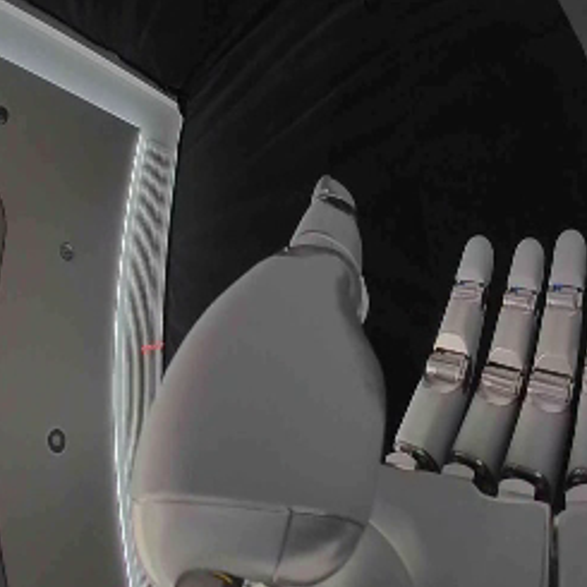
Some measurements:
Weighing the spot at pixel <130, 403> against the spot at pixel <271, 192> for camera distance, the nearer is the spot at pixel <271, 192>.
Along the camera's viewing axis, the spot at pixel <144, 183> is 1406 mm out.
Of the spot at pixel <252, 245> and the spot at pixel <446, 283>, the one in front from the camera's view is the spot at pixel <446, 283>.
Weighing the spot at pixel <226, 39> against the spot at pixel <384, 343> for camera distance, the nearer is the spot at pixel <384, 343>.
